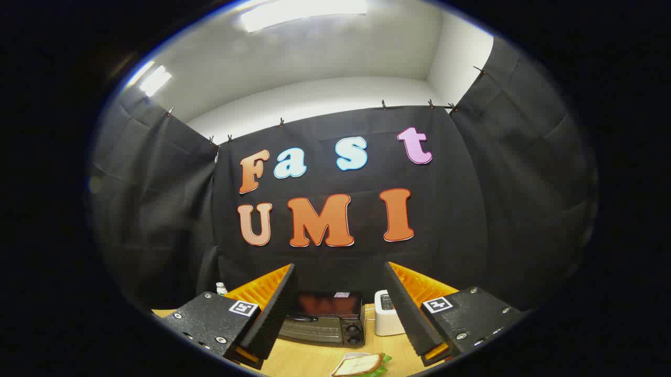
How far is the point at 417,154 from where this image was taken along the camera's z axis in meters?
0.867

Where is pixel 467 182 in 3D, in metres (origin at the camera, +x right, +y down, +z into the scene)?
(0.700, -0.084, 0.758)

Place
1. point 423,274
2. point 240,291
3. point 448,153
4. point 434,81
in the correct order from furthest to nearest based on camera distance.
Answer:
1. point 434,81
2. point 448,153
3. point 423,274
4. point 240,291

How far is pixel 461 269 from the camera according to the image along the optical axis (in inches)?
25.08

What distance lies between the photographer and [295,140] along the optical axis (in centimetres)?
104.1

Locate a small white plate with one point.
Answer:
[351, 356]

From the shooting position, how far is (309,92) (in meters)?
1.713

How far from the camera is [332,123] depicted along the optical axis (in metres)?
1.034

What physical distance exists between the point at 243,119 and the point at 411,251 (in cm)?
228.1

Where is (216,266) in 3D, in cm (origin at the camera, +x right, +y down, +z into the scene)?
(-83.6, 54.9, 82.9)

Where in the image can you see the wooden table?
(309, 358)

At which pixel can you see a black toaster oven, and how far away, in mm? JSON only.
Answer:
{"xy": [325, 319], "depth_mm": 325}

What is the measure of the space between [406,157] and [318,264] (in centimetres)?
79.3

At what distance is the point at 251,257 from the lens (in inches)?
33.51

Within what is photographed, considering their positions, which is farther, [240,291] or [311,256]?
[311,256]

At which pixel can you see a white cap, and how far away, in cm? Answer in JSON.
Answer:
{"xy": [221, 288], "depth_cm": 47.4}

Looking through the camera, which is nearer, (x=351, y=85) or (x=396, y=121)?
(x=396, y=121)

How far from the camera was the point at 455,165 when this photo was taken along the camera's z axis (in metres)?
0.801

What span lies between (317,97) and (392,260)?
1.966 metres

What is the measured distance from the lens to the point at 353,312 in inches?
14.11

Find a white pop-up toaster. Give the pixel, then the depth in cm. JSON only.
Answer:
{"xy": [388, 314], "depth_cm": 35.2}

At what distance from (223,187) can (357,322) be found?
1208 mm
